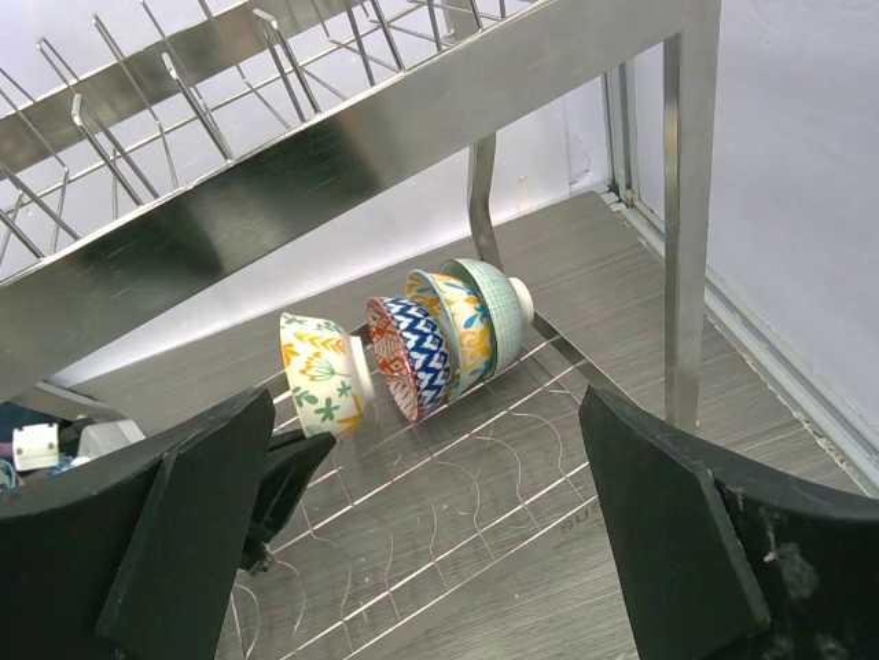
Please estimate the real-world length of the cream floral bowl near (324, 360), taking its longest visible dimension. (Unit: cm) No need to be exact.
around 9 cm
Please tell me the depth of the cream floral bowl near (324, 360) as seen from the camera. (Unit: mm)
393 mm, roughly.
